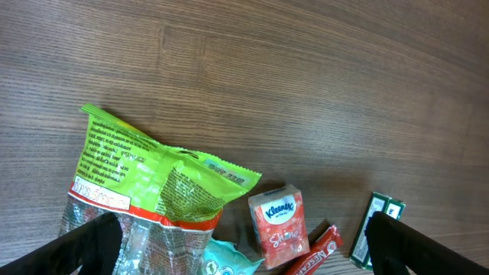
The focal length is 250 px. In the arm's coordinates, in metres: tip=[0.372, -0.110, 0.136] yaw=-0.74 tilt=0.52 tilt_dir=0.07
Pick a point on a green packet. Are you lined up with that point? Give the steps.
Green packet: at (169, 184)
Going straight down, the gripper lands at: (193, 168)
Offset right in the picture ≈ -0.019 m
Offset up in the picture ≈ -0.010 m
Picture right, in the arm's axes = (cos(yaw), sin(yaw)) = (cos(-0.74), sin(-0.74)) = (0.738, -0.674)
Picture up, in the arm's axes = (-sin(yaw), cos(yaw)) = (0.674, 0.738)
Move = offset right * picture right + offset up * picture up = -0.019 * (0.738, -0.674) + (-0.010) * (0.674, 0.738) = (-0.021, 0.005) m
Goal = tip + move = (0.372, -0.110) + (-0.021, 0.005) = (0.351, -0.105) m
Distance to move = sqrt((-0.021)^2 + 0.005^2) = 0.022 m
Lined up (within 0.02 m)? 0.022 >= 0.02, so no
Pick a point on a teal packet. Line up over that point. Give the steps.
Teal packet: at (225, 262)
Going straight down, the gripper lands at: (193, 168)
Offset right in the picture ≈ 0.032 m
Offset up in the picture ≈ -0.095 m
Picture right, in the arm's axes = (cos(yaw), sin(yaw)) = (cos(-0.74), sin(-0.74)) = (0.738, -0.674)
Picture up, in the arm's axes = (-sin(yaw), cos(yaw)) = (0.674, 0.738)
Move = offset right * picture right + offset up * picture up = 0.032 * (0.738, -0.674) + (-0.095) * (0.674, 0.738) = (-0.040, -0.092) m
Goal = tip + move = (0.372, -0.110) + (-0.040, -0.092) = (0.332, -0.202) m
Distance to move = sqrt((-0.040)^2 + (-0.092)^2) = 0.100 m
Lined up already (within 0.02 m)? 0.100 >= 0.02, so no
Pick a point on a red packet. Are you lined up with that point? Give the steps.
Red packet: at (276, 205)
Going straight down, the gripper lands at: (193, 168)
Offset right in the picture ≈ 0.083 m
Offset up in the picture ≈ -0.045 m
Picture right, in the arm's axes = (cos(yaw), sin(yaw)) = (cos(-0.74), sin(-0.74)) = (0.738, -0.674)
Picture up, in the arm's axes = (-sin(yaw), cos(yaw)) = (0.674, 0.738)
Move = offset right * picture right + offset up * picture up = 0.083 * (0.738, -0.674) + (-0.045) * (0.674, 0.738) = (0.031, -0.089) m
Goal = tip + move = (0.372, -0.110) + (0.031, -0.089) = (0.403, -0.199) m
Distance to move = sqrt(0.031^2 + (-0.089)^2) = 0.094 m
Lined up (within 0.02 m)? 0.094 >= 0.02, so no
